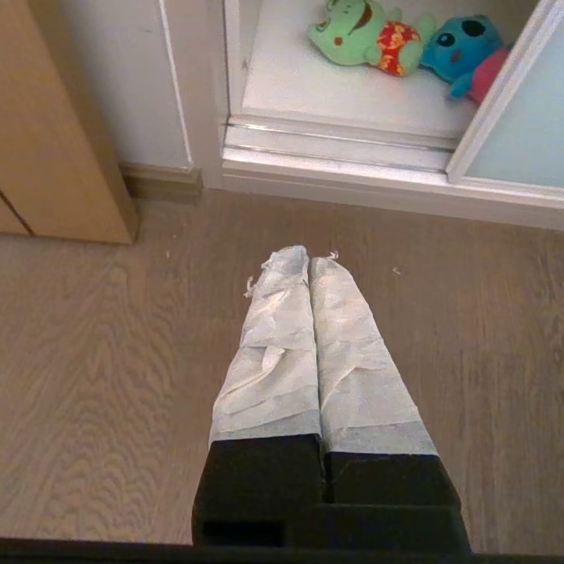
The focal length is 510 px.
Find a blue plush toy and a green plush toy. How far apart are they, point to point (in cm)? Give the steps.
Blue plush toy: at (464, 41), depth: about 80.1 cm
Green plush toy: at (364, 34), depth: about 82.0 cm
Difference in the image plane: about 15.7 cm
Depth difference = 82.0 - 80.1 = 1.9 cm
Straight-line distance = sqrt(difference in the image plane^2 + depth difference^2) = sqrt(15.7^2 + 1.9^2) = 15.8 cm
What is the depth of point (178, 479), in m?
0.694
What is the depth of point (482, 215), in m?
0.854
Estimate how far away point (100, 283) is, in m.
0.808
